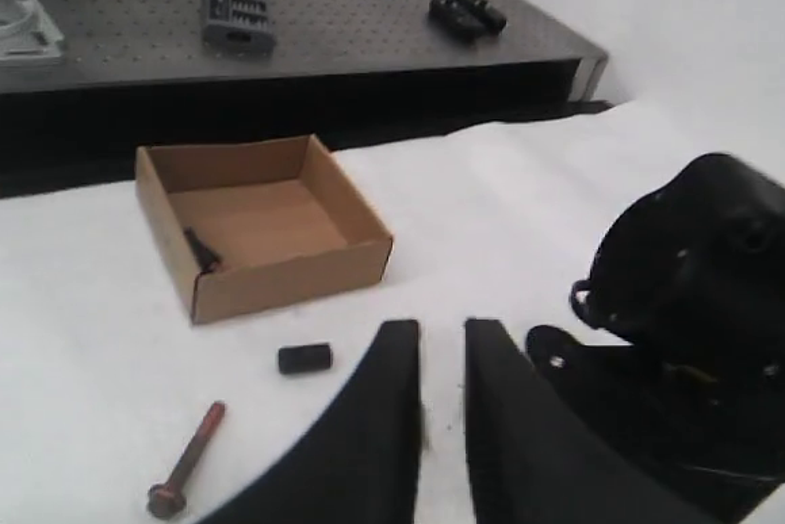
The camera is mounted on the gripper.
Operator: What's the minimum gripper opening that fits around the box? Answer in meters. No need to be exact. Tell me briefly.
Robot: Width-wise, the box comes in at 0.16m.
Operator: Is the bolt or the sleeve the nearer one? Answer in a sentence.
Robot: Looking at the bolt and the sleeve, what sits nearer the lens is the bolt.
